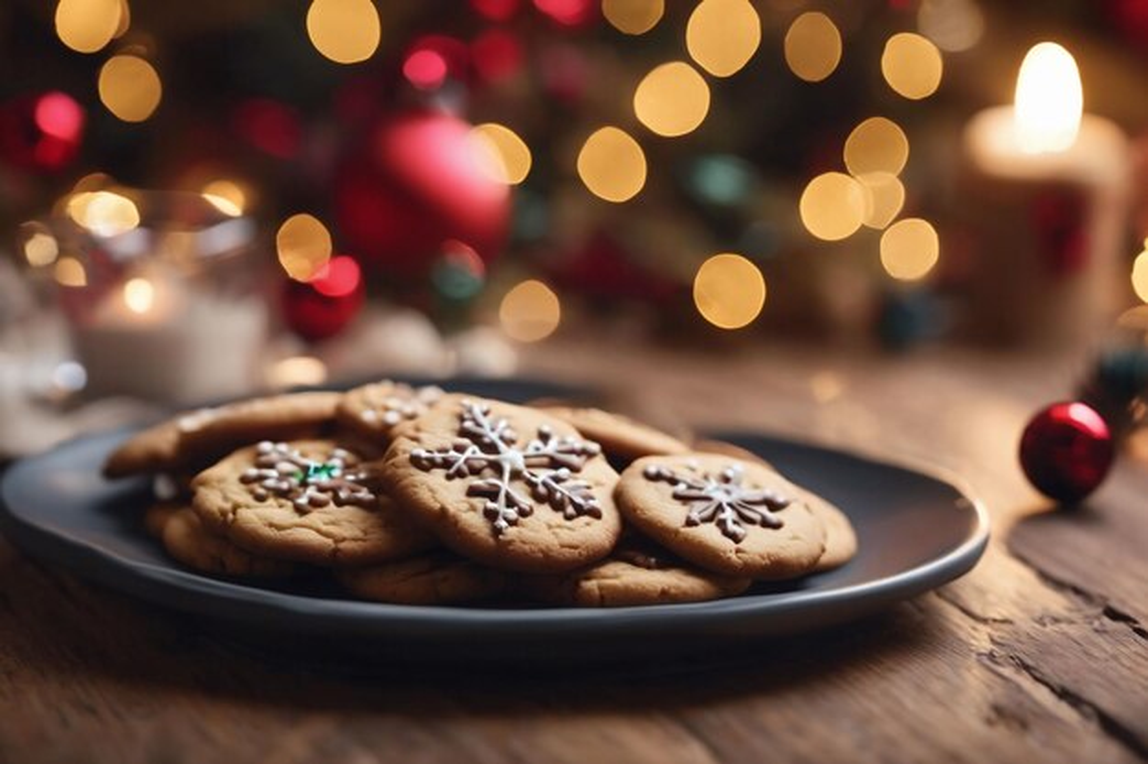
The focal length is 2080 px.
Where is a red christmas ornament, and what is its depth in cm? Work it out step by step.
Location: (419, 195)
Edge pixels: (336, 193), (508, 196)
Span in the image = sqrt((508 - 336)^2 + (196 - 193)^2) = 172 px
True span: about 8.1 cm
Depth = focal length * true span / span in the image = 2080 * 8.1 / 172 = 98.0 cm
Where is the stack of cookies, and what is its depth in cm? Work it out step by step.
Location: (474, 502)
Edge pixels: (105, 469), (853, 535)
Span in the image = sqrt((853 - 105)^2 + (535 - 469)^2) = 751 px
True span: about 20.8 cm
Depth = focal length * true span / span in the image = 2080 * 20.8 / 751 = 57.6 cm
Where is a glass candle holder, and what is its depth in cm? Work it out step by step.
Location: (154, 292)
Edge pixels: (52, 215), (259, 369)
Span in the image = sqrt((259 - 52)^2 + (369 - 215)^2) = 258 px
True span: about 10.1 cm
Depth = focal length * true span / span in the image = 2080 * 10.1 / 258 = 81.4 cm
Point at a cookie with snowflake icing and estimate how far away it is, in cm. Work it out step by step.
Location: (505, 486)
Edge pixels: (391, 444), (620, 528)
Span in the image = sqrt((620 - 391)^2 + (528 - 444)^2) = 244 px
True span: about 6.7 cm
Depth = focal length * true span / span in the image = 2080 * 6.7 / 244 = 57.1 cm
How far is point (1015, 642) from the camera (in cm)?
58.6
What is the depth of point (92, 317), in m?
0.81
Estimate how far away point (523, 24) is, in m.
1.07
